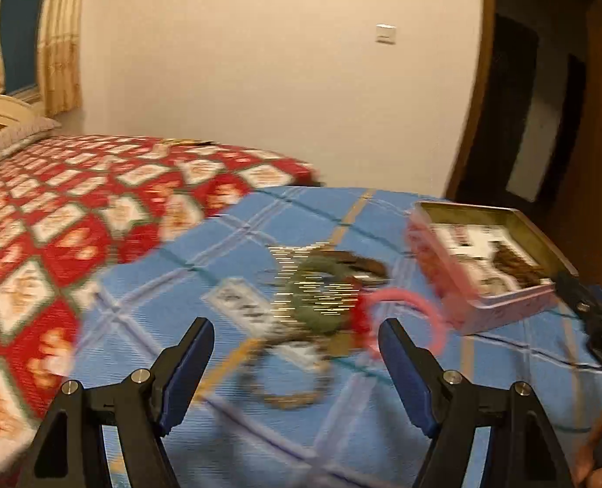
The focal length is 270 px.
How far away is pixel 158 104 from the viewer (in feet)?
4.98

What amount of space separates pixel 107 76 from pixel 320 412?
242.4 cm

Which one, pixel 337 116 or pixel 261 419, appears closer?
pixel 261 419

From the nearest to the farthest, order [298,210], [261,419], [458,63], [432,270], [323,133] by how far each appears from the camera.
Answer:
[261,419], [432,270], [298,210], [458,63], [323,133]

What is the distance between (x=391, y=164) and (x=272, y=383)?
1317mm

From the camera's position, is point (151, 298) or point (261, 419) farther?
point (151, 298)

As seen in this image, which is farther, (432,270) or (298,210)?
(298,210)

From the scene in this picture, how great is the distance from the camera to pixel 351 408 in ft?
0.47

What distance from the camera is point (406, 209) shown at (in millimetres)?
355

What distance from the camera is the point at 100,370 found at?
122 mm

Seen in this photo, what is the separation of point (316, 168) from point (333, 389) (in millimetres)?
1380

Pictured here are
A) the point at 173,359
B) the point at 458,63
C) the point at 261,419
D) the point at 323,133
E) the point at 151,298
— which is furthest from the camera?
the point at 323,133

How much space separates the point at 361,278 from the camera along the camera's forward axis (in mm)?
240

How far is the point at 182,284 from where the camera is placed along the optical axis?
0.19 m

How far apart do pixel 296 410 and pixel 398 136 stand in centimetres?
131.3

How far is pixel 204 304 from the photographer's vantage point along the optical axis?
188mm

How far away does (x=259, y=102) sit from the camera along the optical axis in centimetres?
132.2

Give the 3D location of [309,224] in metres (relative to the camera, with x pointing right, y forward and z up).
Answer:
(0.009, 0.298, 0.021)

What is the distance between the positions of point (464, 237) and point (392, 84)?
3.521 ft

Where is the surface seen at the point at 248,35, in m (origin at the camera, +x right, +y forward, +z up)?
(-0.276, 1.111, 1.136)

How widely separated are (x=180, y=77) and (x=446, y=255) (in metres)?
1.81

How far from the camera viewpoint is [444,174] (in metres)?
1.19

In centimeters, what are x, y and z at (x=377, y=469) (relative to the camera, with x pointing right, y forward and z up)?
(4.4, 10.7, -12.6)
